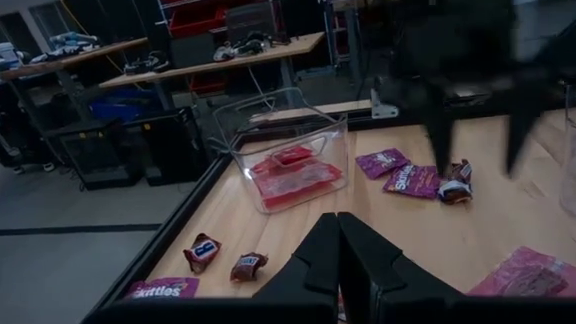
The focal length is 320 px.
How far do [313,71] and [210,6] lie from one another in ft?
4.161

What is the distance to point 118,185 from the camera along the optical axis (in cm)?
269.7

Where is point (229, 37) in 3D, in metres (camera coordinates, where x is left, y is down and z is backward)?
(0.512, -1.095, -2.902)

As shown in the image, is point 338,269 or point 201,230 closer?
point 338,269

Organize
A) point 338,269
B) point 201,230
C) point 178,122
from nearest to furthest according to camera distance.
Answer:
point 338,269
point 201,230
point 178,122

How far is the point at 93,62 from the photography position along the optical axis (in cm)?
327.6

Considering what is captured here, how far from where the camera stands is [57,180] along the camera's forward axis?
3.094 m

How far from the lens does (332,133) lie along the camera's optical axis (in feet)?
1.503

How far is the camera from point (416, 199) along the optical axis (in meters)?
0.420

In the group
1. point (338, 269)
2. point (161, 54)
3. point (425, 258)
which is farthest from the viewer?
point (161, 54)

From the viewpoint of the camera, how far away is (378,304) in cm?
5.9

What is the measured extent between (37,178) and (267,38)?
2.656 metres

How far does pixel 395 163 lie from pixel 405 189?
0.073 metres

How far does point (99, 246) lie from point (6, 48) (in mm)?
2221

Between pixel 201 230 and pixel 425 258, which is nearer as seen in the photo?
pixel 425 258

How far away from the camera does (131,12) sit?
3.929 meters

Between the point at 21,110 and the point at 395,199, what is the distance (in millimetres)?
3839

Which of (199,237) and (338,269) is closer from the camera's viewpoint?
(338,269)

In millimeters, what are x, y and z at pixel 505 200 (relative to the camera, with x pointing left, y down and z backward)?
(-266, 47, -380)

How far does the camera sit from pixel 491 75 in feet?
0.776

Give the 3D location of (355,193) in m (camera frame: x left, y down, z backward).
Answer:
(-0.098, 0.046, -0.464)

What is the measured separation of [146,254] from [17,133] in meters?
3.706

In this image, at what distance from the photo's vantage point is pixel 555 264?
288 millimetres
